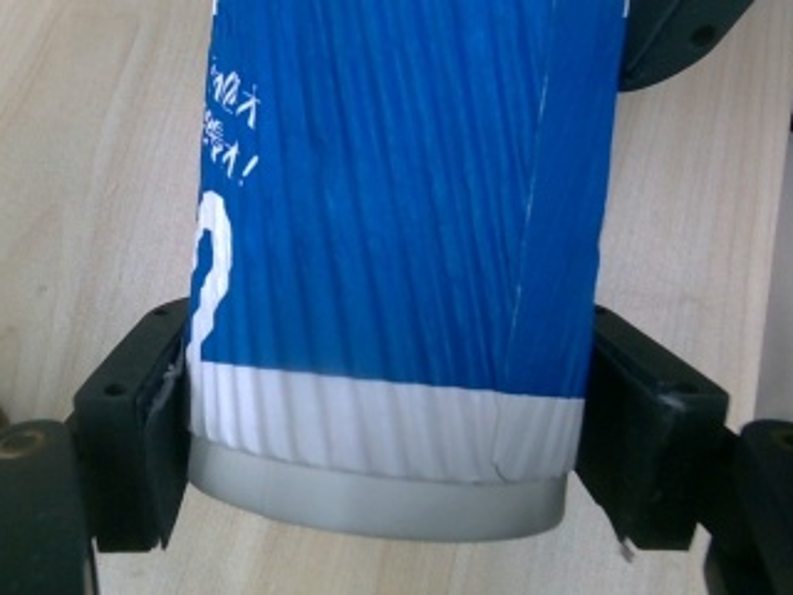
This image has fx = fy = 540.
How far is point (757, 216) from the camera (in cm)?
18.1
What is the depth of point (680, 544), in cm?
6.6
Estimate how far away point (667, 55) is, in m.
0.08
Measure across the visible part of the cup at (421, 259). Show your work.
True span: about 4.6 cm
Opposite edges: (196, 236), (595, 278)
Apparent span = sqrt((595 - 196)^2 + (278 - 236)^2) = 401 px
